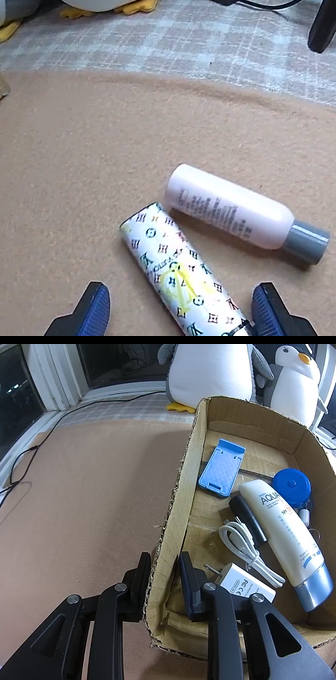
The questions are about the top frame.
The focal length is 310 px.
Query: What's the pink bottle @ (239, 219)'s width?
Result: Best guess: 0.8 inches.
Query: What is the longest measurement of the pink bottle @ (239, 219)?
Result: Best guess, 2.8 inches.
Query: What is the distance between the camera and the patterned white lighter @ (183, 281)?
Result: The patterned white lighter @ (183, 281) sits about 4.6 inches away.
